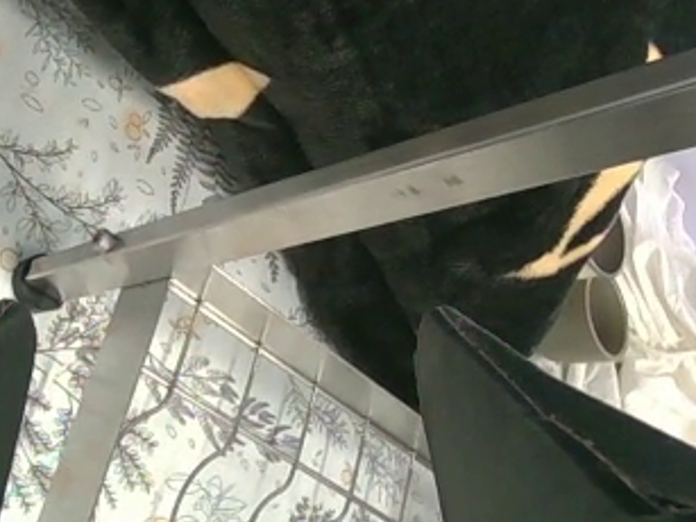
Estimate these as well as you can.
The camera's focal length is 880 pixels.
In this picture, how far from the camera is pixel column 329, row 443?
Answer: 47.0 cm.
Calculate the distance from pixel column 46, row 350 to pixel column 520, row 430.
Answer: 28.2 cm.
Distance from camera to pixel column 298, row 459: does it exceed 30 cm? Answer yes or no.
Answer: Yes.
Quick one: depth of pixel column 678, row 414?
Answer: 72.3 cm.
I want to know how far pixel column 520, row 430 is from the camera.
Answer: 10.0 cm.
